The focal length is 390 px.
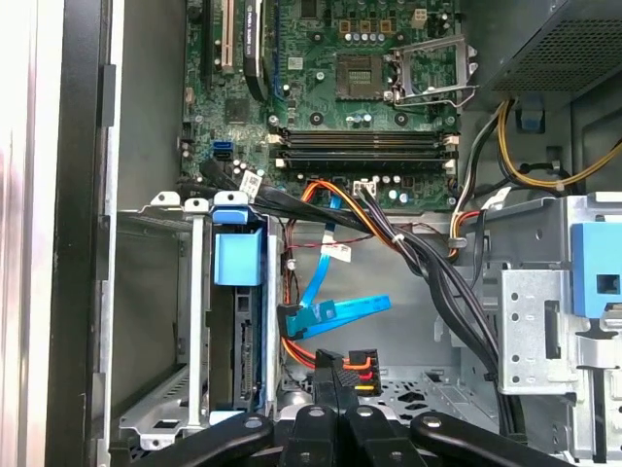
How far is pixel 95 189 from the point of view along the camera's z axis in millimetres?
185

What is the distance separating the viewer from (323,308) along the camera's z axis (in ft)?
0.789

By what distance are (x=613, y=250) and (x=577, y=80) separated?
0.178m

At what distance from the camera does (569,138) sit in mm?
347

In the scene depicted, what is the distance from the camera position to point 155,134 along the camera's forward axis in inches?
11.04

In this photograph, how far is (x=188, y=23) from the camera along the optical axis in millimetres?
351

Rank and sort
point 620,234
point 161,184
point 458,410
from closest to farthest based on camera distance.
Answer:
point 620,234 < point 458,410 < point 161,184

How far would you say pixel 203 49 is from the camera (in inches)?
13.50

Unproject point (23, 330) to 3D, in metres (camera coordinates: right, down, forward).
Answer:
(-0.267, 0.086, 0.357)

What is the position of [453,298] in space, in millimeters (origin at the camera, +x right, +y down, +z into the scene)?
(89, 37, 236)

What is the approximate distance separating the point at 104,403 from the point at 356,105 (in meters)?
0.290

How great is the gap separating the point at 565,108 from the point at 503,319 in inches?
10.40

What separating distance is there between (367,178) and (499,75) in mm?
124

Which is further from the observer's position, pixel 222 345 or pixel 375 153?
pixel 375 153

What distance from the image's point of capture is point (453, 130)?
33.6 cm

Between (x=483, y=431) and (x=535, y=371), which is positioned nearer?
(x=483, y=431)

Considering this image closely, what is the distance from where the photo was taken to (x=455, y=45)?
1.070ft

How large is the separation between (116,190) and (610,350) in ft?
0.824

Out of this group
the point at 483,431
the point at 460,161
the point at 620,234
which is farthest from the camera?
the point at 460,161

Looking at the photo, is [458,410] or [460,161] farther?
[460,161]

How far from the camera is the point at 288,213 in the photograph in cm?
28.0

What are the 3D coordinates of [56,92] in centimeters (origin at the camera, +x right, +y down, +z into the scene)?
(-24.4, -14.0, 36.9)

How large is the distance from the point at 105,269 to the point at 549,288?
218mm
